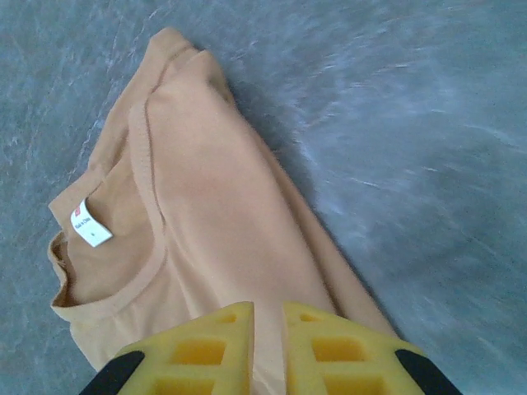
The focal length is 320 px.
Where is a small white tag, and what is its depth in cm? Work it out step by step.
Pixel: (85, 224)
Endpoints: (75, 209), (101, 243)
Size in pixels = √((101 − 75)² + (243 − 209)²) = 43 px
Real size ≈ 3.0 cm
Distance = focal length × real size / size in pixels = 320 × 3.0 / 43 = 22.3 cm
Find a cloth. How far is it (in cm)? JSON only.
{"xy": [211, 224], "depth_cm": 17.3}
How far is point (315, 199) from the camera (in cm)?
17.1
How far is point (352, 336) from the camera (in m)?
0.070
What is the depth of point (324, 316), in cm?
8.0
